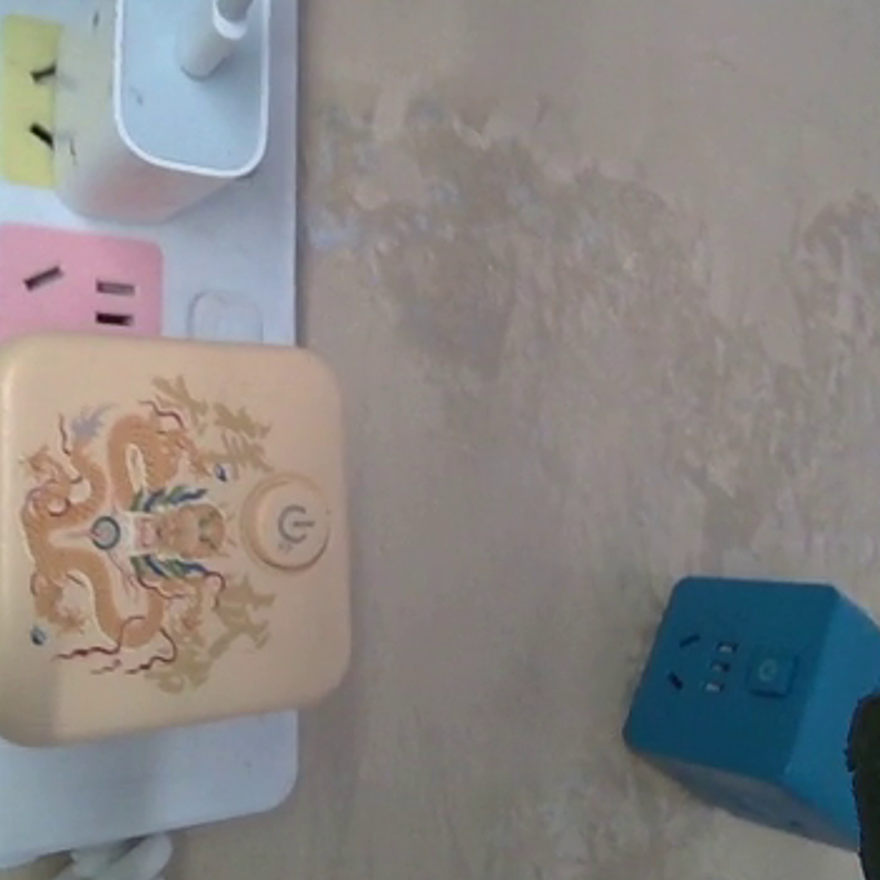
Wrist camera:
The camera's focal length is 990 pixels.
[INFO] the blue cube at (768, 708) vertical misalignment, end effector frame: Down 4.9 in
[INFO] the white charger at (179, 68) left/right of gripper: Left
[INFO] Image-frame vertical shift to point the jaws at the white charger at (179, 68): Up
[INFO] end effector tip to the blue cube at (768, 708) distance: 8.3 in
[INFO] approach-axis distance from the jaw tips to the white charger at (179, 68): 4.1 in
